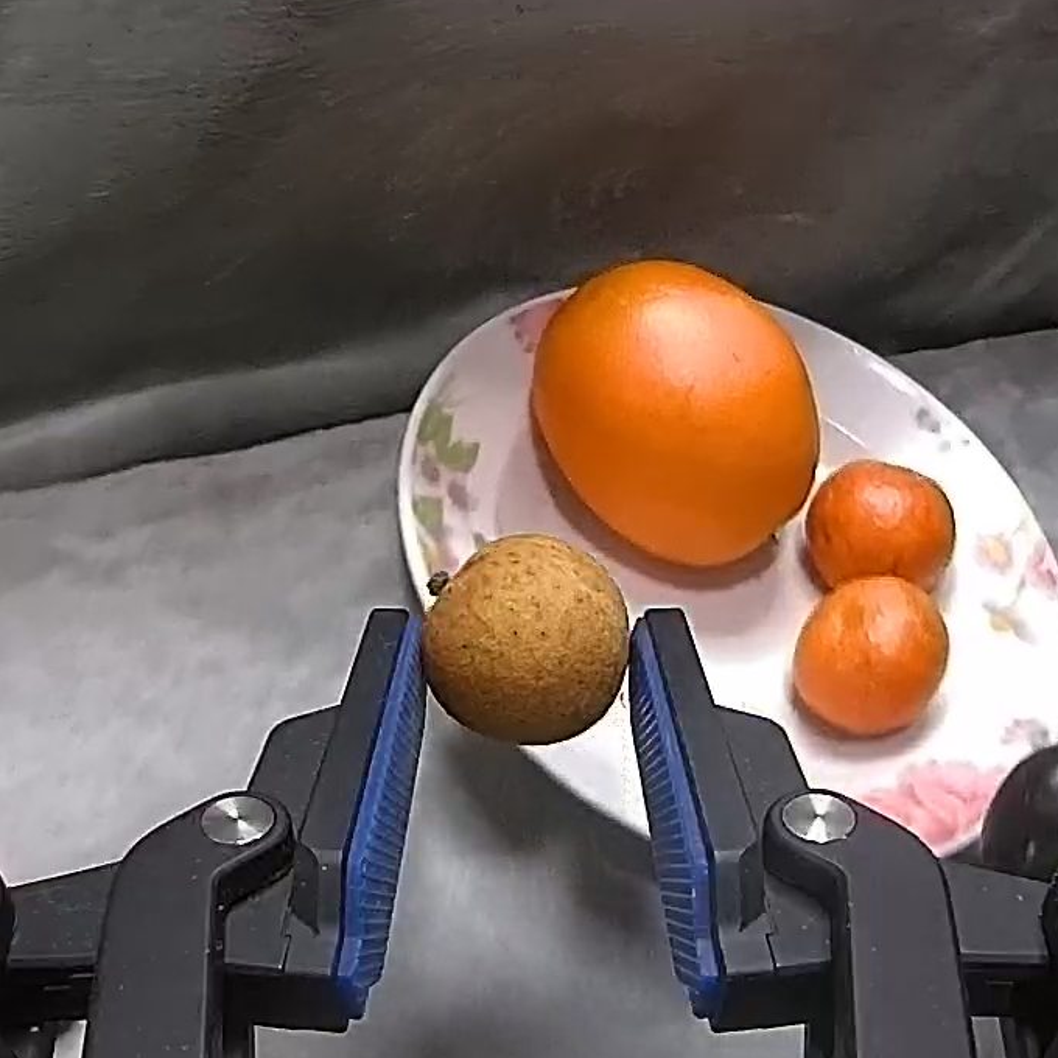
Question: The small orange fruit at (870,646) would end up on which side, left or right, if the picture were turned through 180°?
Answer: left

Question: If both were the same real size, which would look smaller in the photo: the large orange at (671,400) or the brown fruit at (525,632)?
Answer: the large orange

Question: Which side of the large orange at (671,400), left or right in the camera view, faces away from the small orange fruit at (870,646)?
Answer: left

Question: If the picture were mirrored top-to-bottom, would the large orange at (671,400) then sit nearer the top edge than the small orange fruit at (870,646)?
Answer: no

